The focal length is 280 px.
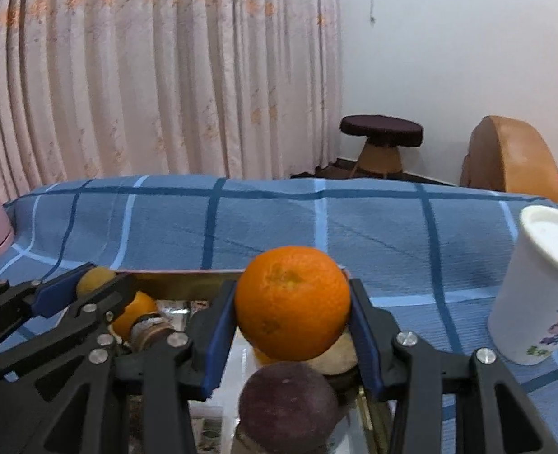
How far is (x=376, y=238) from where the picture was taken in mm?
234

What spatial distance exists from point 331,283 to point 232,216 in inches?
7.08

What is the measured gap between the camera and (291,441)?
0.09 meters

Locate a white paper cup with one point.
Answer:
(548, 292)

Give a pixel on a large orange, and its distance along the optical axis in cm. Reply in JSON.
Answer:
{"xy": [293, 303], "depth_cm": 9.0}

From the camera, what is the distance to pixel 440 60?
64.01 inches

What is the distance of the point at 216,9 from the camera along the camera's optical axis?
3.470 ft

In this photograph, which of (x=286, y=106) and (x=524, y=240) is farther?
(x=286, y=106)

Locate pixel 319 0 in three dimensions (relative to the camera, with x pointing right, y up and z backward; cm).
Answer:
(29.5, 175.2, -159.8)

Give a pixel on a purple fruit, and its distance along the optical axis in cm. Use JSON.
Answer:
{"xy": [290, 409], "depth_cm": 10.0}

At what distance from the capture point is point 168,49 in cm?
98.1

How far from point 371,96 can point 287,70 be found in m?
0.87

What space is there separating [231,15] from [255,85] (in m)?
0.47

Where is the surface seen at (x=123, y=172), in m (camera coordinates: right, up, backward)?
(-0.677, 0.228, -1.046)

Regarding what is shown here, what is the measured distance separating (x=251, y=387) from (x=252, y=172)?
5.386 ft

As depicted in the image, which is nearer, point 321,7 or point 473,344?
point 473,344

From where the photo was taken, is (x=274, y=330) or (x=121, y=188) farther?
(x=121, y=188)

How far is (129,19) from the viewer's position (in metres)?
0.79

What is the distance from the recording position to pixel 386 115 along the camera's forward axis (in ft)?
7.02

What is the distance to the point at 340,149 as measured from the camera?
2486mm
